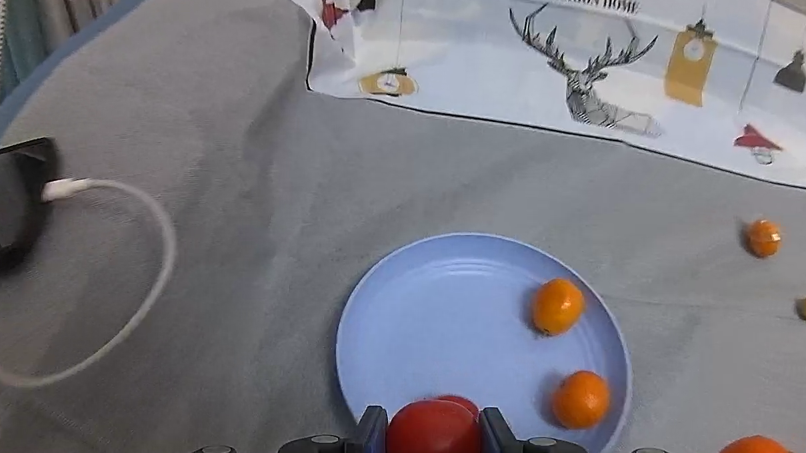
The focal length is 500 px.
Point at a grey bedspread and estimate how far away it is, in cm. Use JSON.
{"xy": [285, 188], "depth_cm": 38.5}
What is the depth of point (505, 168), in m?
0.453
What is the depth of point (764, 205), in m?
0.480
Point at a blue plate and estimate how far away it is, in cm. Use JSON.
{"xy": [437, 318], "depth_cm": 34.6}
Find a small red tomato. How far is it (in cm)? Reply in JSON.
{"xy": [433, 438], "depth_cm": 12.7}
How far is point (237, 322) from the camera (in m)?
0.316
